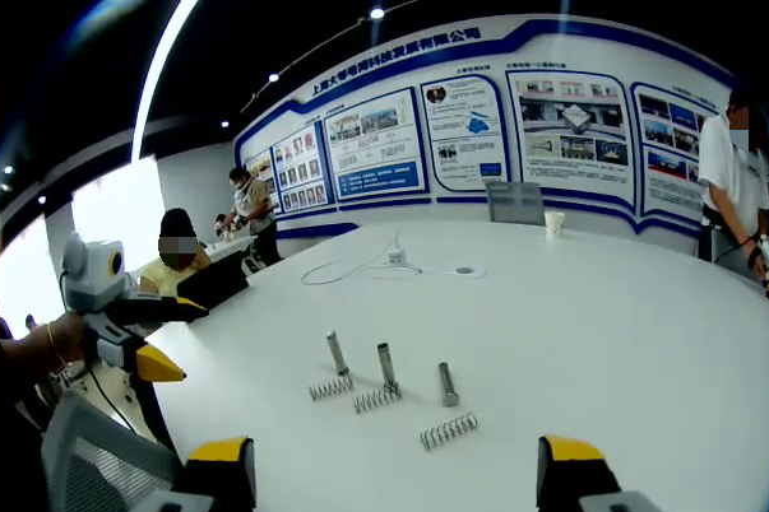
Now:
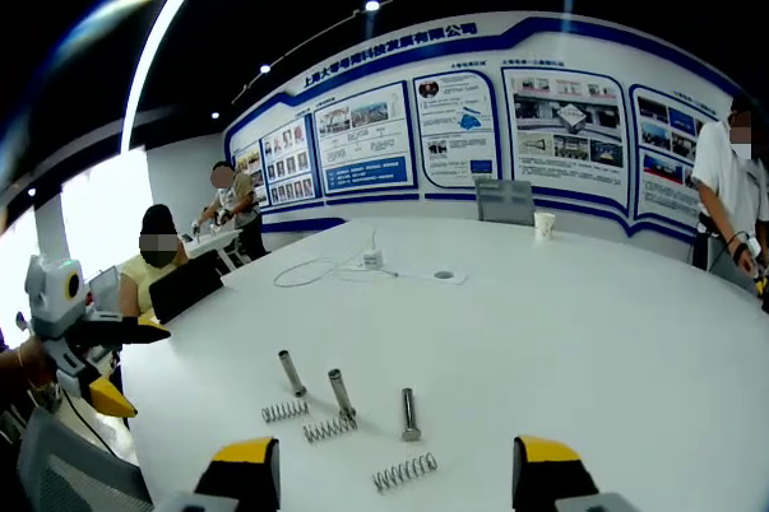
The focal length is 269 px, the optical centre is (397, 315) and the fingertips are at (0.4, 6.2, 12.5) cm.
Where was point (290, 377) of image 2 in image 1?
[335, 358]
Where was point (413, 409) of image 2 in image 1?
[450, 379]
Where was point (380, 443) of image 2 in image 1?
[423, 409]
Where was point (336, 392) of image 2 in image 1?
[382, 366]
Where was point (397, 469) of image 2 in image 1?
[442, 428]
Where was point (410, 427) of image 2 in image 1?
[449, 393]
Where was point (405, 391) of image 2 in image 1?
[441, 365]
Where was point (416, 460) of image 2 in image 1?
[459, 419]
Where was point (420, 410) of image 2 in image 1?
[456, 380]
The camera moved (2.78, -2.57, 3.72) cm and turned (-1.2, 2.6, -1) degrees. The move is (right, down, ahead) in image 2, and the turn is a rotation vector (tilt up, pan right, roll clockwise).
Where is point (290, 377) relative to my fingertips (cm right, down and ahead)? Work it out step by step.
In image 1: (335, 358)
Lens distortion: too large to triangulate
Depth: about 26.9 cm
Right of the camera: about -11.6 cm
Down from the camera: about 6.8 cm
Offset = (right, down, depth) - fingertips = (-11.6, 6.8, 26.9) - (0.4, 6.2, 12.5) = (-12.0, 0.6, 14.4) cm
Between the fingers? no
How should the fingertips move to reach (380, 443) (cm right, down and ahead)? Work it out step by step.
In image 1: (423, 409)
Lens distortion: too large to triangulate
Depth: about 22.2 cm
Right of the camera: about -1.5 cm
Down from the camera: about 11.6 cm
Offset = (right, down, depth) - fingertips = (-1.5, 11.6, 22.2) - (0.4, 6.2, 12.5) = (-1.9, 5.4, 9.7) cm
Between the fingers? no
